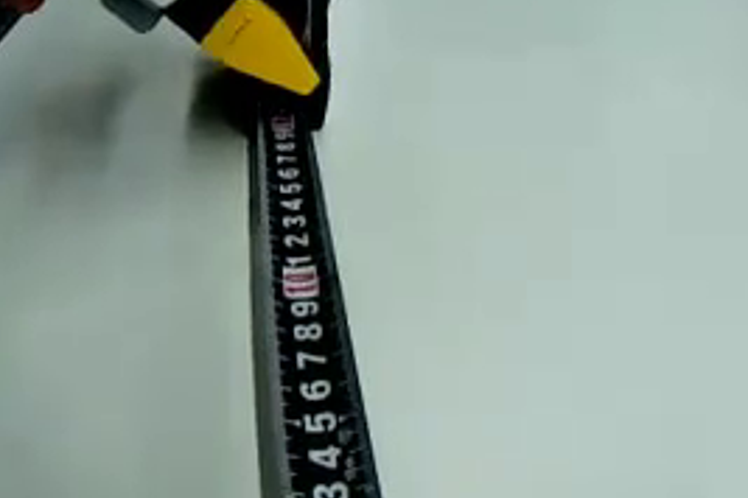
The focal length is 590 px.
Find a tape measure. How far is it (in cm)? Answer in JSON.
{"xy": [320, 477], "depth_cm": 13.4}
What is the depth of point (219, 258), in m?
0.211
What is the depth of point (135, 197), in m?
0.234
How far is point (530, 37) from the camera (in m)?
0.362
